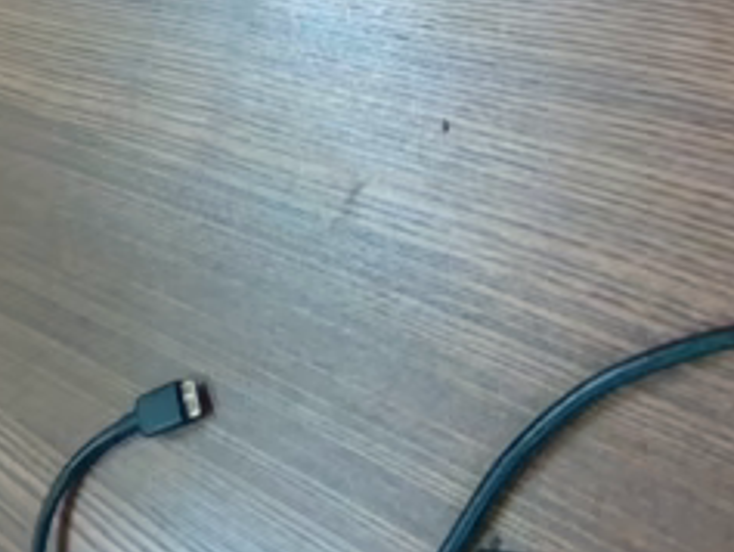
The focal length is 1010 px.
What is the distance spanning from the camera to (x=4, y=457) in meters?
0.388

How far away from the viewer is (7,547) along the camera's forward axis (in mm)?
385

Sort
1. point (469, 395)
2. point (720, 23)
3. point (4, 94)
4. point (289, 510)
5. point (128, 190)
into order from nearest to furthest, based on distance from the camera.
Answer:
point (720, 23), point (469, 395), point (289, 510), point (128, 190), point (4, 94)

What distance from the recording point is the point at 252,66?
337 millimetres

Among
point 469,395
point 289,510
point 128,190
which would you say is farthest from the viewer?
point 128,190

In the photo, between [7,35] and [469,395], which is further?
[7,35]

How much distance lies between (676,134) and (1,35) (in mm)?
268

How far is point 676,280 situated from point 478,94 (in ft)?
0.242

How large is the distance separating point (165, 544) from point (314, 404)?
0.259 feet

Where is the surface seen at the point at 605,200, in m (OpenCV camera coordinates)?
(0.060, -0.020, 0.282)

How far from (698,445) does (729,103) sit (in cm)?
8.4

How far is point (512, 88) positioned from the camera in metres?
0.295

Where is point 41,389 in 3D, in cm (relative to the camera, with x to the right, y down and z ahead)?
(-12.6, 4.5, 37.9)

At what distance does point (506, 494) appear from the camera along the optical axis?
29.2cm

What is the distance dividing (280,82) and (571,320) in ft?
0.393

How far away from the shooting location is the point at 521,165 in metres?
0.293

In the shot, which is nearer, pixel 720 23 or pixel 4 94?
pixel 720 23

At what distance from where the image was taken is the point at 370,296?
1.027ft

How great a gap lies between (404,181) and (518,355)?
2.39 inches

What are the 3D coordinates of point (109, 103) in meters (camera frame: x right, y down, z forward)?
(-0.097, -0.065, 0.367)

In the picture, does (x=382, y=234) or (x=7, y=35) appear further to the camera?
(x=7, y=35)

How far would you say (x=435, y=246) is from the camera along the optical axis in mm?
304

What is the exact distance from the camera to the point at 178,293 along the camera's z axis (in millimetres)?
348
